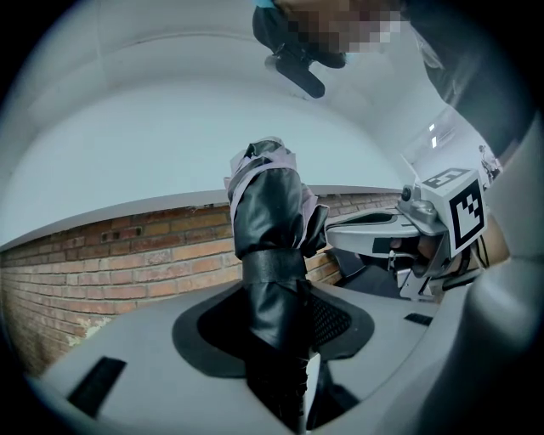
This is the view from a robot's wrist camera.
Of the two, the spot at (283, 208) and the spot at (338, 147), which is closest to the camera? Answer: the spot at (283, 208)
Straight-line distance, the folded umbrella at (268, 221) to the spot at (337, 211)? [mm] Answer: 829 millimetres
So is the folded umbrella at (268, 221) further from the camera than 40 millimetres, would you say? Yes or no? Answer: yes
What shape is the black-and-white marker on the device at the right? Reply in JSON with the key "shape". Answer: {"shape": "square"}
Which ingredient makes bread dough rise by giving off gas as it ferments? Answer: Yeast
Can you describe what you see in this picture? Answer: A dark, strapped bundle that looks like a folded umbrella is in front of the camera, with a brick wall behind it, a person leaning in above, and another gripper device with a black-and-white square marker on the right.
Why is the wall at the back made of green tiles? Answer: It isn't; it's reddish-brown brick.
